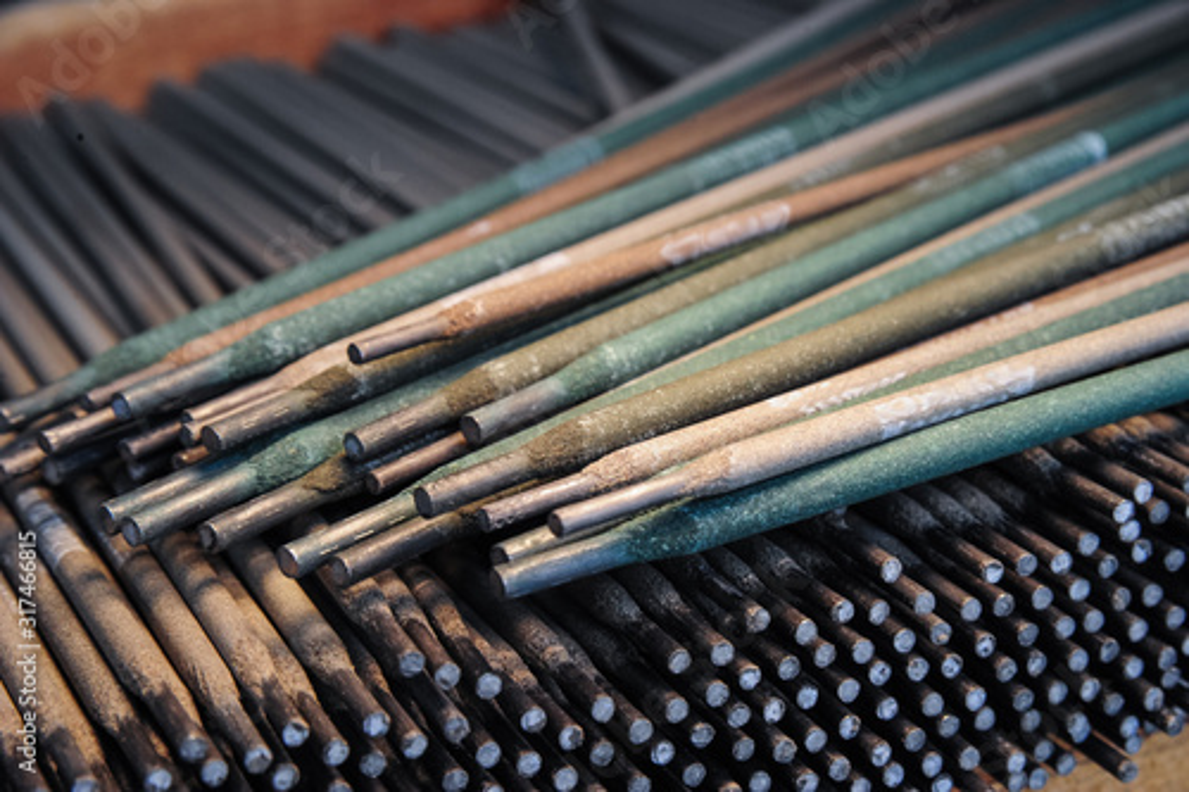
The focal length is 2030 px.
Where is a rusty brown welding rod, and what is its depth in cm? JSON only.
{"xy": [186, 640], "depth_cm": 33.3}
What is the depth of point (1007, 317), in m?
0.380
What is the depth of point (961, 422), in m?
0.345
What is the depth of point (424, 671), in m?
0.329
